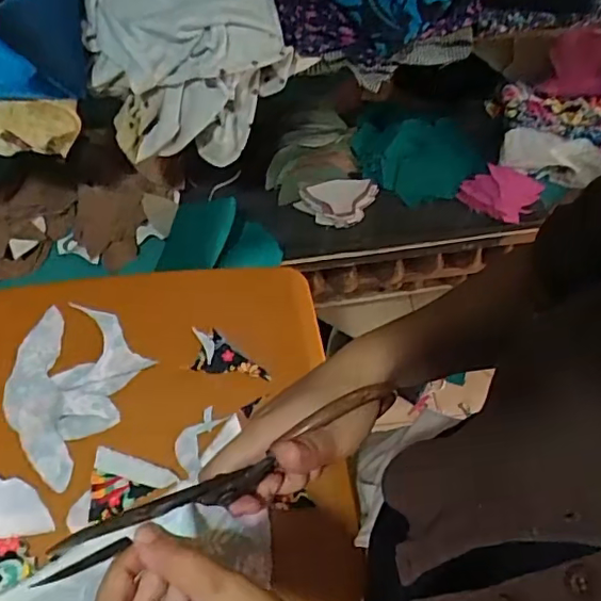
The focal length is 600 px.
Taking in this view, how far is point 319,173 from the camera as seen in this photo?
82.6cm

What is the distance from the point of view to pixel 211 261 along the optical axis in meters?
0.751

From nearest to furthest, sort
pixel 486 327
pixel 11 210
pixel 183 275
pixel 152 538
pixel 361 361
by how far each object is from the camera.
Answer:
1. pixel 152 538
2. pixel 361 361
3. pixel 486 327
4. pixel 183 275
5. pixel 11 210

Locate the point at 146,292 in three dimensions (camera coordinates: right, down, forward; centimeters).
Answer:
(-16.8, -0.9, 65.4)

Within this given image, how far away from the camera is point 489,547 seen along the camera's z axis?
263 millimetres

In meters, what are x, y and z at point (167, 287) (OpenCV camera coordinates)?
(-0.145, -0.015, 0.653)

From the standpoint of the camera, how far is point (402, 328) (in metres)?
0.373

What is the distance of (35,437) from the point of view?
1.924 feet

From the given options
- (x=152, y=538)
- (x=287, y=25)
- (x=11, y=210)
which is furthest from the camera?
(x=11, y=210)

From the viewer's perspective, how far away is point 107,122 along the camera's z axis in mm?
858

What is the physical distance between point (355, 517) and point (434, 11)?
0.470m

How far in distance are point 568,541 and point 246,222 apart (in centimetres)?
64.4

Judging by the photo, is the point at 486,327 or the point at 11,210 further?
the point at 11,210

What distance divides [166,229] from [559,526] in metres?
0.669

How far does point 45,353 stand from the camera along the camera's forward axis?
2.044ft

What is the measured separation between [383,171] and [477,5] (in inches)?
10.63

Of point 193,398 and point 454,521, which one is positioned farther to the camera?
point 193,398

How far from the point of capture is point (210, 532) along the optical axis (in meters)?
0.316

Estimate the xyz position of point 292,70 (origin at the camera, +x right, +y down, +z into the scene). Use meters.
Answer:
(-0.008, -0.242, 0.626)

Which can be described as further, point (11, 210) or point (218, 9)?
point (11, 210)

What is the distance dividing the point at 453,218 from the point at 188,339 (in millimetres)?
411

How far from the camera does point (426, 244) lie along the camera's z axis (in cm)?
83.4

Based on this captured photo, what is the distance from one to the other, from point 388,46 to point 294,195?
0.934 feet
